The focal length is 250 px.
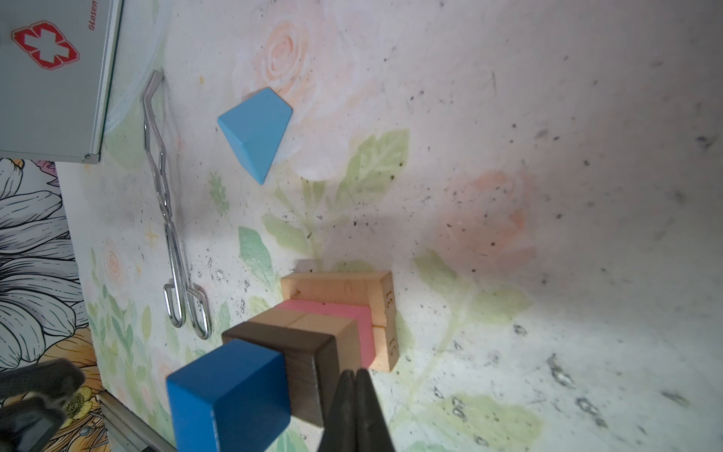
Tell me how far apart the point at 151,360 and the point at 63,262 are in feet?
1.024

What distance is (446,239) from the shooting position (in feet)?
0.413

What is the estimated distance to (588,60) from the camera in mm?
92

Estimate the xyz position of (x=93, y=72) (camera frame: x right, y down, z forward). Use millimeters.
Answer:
(-272, -164, 265)

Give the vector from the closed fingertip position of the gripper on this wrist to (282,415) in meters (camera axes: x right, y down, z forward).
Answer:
(-0.027, 0.013, 0.004)

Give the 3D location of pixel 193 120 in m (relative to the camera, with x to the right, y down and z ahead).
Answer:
(-0.136, -0.094, 0.215)

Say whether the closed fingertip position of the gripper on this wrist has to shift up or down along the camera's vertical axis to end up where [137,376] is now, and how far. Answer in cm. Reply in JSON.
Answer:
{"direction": "down", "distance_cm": 14.0}

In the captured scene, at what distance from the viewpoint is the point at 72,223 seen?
1.398 ft

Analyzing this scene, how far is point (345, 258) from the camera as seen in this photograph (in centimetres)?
15.8

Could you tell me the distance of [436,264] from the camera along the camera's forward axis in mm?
130

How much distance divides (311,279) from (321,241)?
0.024m

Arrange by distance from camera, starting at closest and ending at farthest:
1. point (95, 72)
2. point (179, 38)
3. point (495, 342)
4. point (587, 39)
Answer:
point (587, 39) < point (495, 342) < point (179, 38) < point (95, 72)

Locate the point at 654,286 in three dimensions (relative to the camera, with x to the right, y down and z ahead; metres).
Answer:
(0.109, 0.015, 0.091)

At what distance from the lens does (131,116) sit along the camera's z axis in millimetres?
269

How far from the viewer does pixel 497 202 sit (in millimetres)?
112

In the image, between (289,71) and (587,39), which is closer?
(587,39)

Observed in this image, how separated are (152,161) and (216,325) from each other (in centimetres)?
15.7

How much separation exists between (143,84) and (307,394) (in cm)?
31.1

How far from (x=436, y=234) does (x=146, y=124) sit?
26.6 centimetres

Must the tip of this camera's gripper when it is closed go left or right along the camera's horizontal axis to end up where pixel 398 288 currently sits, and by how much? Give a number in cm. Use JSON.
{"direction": "right", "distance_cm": 2.6}

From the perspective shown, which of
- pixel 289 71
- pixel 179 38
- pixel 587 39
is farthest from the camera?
pixel 179 38

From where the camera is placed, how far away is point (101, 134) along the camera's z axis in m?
0.312

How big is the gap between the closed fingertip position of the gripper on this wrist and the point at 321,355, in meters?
0.015

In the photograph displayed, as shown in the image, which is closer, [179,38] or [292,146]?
[292,146]

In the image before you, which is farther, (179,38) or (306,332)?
(179,38)

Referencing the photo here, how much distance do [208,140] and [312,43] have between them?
0.388ft

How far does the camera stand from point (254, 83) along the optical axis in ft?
0.572
